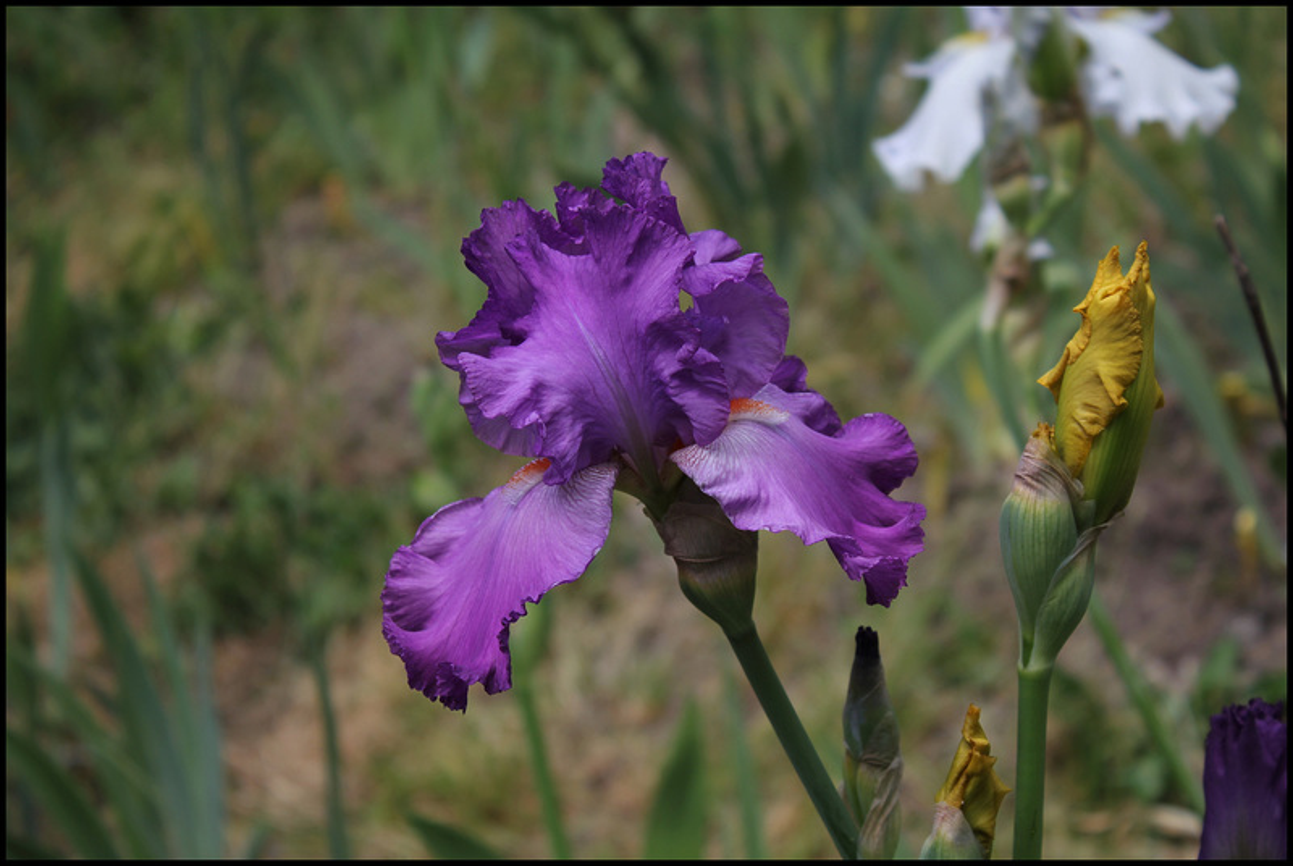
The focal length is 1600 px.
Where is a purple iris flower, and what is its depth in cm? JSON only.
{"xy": [629, 420], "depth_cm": 40.0}
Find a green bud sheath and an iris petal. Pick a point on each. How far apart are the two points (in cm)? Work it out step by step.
Green bud sheath: at (1036, 529), depth: about 38.9 cm
Iris petal: at (488, 577), depth: about 38.5 cm
Gap in the image plane: about 13.3 cm
Depth gap = 38.9 - 38.5 = 0.4 cm
Total distance = sqrt(gap in the image plane^2 + depth gap^2) = sqrt(13.3^2 + 0.4^2) = 13.3 cm
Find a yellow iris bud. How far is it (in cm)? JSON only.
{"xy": [1109, 385], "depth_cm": 37.7}
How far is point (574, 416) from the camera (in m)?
0.394
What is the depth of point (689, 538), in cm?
38.7
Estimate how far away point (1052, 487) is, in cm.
38.8
